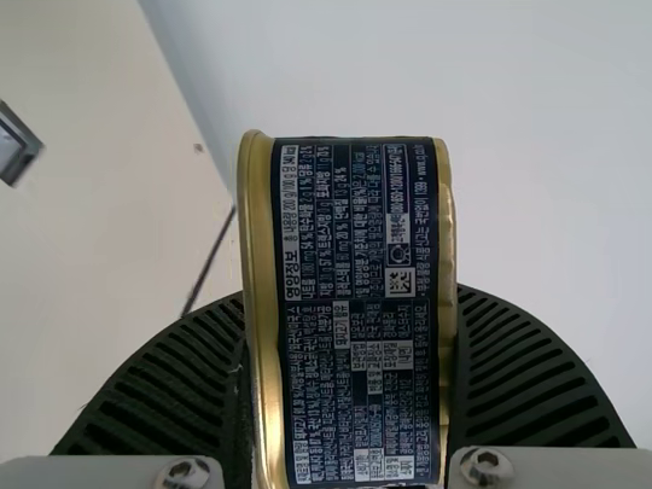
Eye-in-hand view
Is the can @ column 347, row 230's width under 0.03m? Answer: no
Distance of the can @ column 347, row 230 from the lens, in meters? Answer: roughly 0.101m
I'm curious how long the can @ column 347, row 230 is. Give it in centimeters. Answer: roughly 8.0cm
